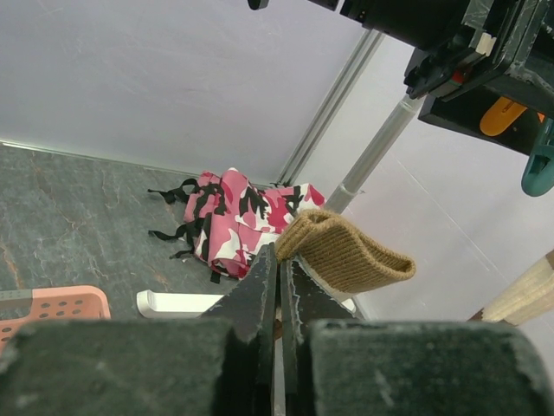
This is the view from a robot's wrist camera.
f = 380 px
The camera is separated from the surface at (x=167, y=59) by 0.686 m.
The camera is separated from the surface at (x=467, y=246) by 0.586 m.
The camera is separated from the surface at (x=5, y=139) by 0.648 m.
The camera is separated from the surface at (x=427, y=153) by 0.663 m.
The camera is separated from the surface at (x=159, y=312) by 0.489 m.
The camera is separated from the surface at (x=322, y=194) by 0.879 m.
